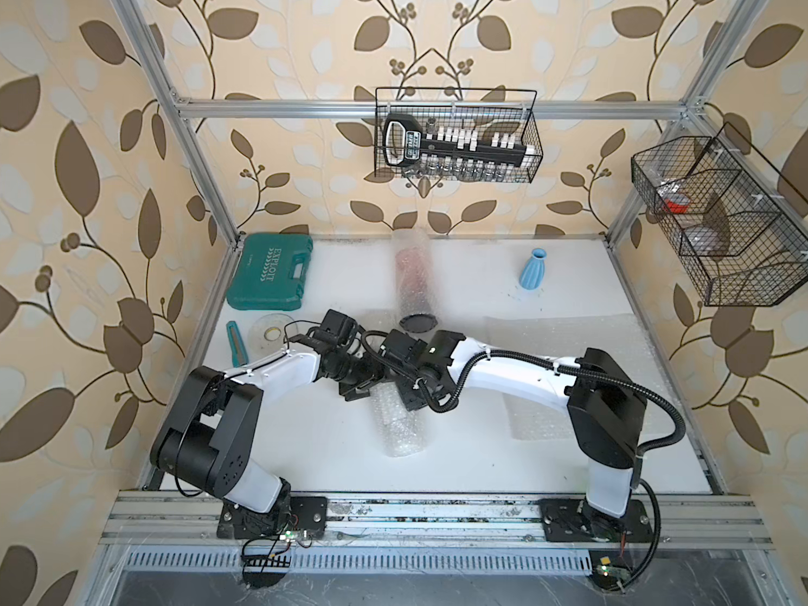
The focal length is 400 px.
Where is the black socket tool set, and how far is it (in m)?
(446, 151), 0.862 m
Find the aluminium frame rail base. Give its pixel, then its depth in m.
(374, 549), 0.726 m
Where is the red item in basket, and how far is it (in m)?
(668, 205), 0.827 m
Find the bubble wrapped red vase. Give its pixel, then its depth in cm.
(413, 253), 105.9 cm
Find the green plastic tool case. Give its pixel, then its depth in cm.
(270, 272), 108.0 cm
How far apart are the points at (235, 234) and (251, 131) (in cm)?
37.3
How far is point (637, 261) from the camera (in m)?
1.171
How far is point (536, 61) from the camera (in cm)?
86.4
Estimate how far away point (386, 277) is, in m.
1.111
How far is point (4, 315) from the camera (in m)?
0.565
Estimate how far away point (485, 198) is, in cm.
115.9
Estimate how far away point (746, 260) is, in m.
0.749
